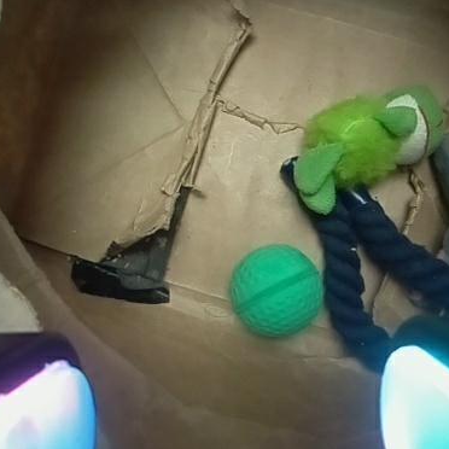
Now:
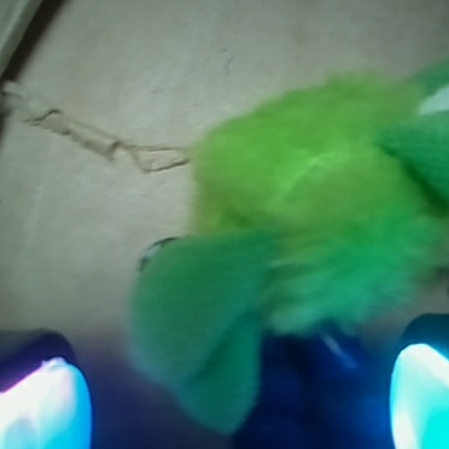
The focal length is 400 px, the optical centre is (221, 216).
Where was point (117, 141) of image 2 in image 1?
[265, 120]
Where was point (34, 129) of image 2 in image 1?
[228, 115]
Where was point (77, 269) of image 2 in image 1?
[249, 174]
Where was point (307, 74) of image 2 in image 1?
[343, 90]
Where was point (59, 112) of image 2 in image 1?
[239, 108]
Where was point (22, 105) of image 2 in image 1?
[223, 105]
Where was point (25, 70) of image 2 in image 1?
[221, 89]
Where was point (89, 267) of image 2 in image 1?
[254, 173]
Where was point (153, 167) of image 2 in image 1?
[280, 131]
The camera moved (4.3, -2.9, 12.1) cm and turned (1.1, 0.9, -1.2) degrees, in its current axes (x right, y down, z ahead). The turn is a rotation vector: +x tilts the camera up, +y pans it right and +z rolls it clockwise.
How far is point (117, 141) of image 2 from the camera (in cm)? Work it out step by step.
Same point in image 1: (265, 120)
Lens distortion: small
With the camera's turn undone = (265, 120) rotated by (-1.1, -0.9, 1.2) degrees = (260, 129)
Parallax in x = 260 − 117 = 143 px
Pixels from centre = 260 − 221 = 39 px
Depth = (focal length × move right − pixels from centre × move ahead) / parallax = (400 × 4.3 − 39 × 12.1) / 143 = (1720 − 471.9) / 143 = 1248.1 / 143 = 8.7 cm
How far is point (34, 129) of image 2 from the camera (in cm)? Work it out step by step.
Same point in image 1: (228, 115)
Lens distortion: small
With the camera's turn undone = (228, 115) rotated by (-1.1, -0.9, 1.2) degrees = (224, 123)
Parallax in x = 224 − 34 = 190 px
Pixels from centre = 224 − 221 = 3 px
Depth = (focal length × move right − pixels from centre × move ahead) / parallax = (400 × 4.3 − 3 × 12.1) / 190 = (1720 − 36.3) / 190 = 1683.7 / 190 = 8.9 cm
